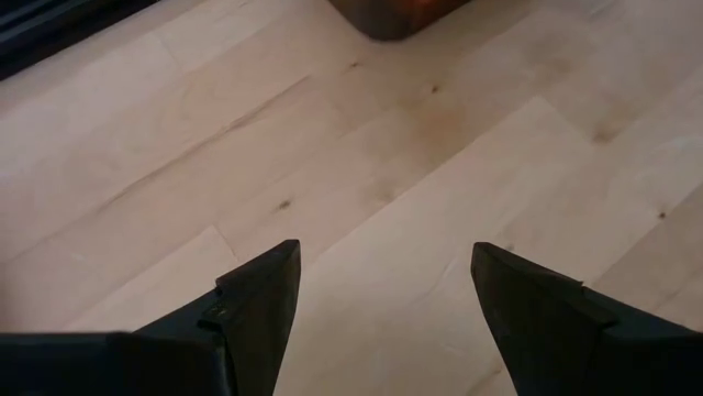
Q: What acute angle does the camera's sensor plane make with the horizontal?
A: 20 degrees
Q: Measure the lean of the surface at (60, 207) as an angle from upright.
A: 90 degrees
